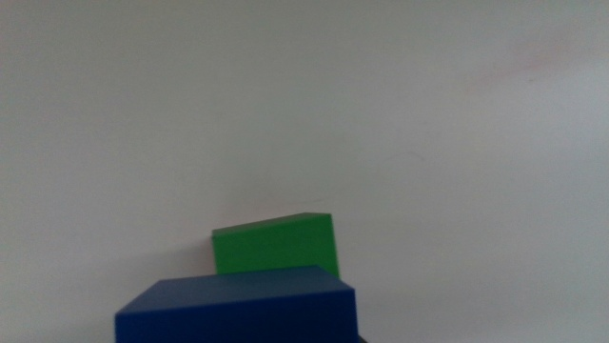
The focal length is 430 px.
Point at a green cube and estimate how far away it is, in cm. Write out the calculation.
Pixel: (274, 245)
Edge pixels: (212, 244), (335, 244)
Apparent span = 335 - 212 = 123 px
True span: about 6.4 cm
Depth = focal length * true span / apparent span = 430 * 6.4 / 123 = 22.4 cm
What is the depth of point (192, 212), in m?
0.262
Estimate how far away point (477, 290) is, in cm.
27.6
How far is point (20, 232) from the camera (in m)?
0.255
